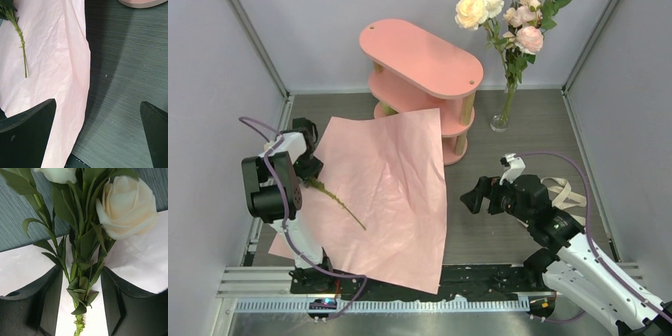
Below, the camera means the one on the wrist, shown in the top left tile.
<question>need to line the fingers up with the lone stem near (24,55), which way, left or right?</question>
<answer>left</answer>
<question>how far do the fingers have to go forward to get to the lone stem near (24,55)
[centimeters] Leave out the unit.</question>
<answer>28.3</answer>
